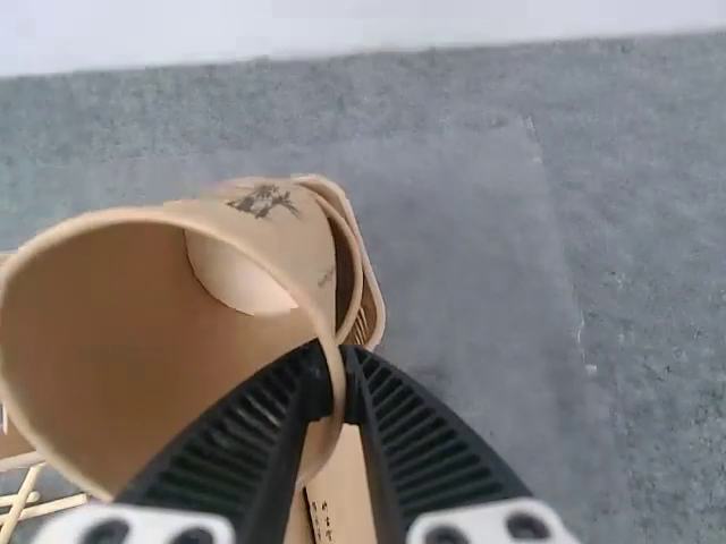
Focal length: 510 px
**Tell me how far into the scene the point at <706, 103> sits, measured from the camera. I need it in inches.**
around 15.7 inches

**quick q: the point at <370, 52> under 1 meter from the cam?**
yes

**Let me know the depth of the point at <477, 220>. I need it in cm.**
around 36.4 centimeters

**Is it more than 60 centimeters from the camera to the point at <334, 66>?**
no

